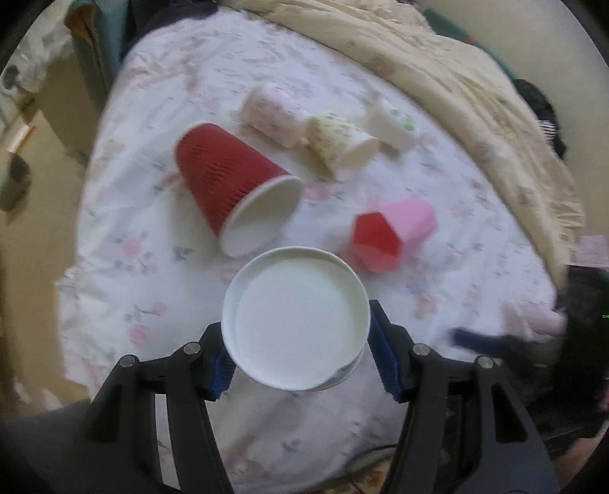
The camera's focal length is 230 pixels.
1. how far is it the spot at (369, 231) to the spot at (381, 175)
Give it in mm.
123 millimetres or so.
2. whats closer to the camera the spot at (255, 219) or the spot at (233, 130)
Looks like the spot at (255, 219).
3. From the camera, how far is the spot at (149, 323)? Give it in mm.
It's roughly 157 millimetres from the lens.
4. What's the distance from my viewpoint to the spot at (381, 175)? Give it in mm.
I'd say 306 millimetres.
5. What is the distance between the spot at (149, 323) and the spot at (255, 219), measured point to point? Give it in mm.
They're about 136 millimetres apart.
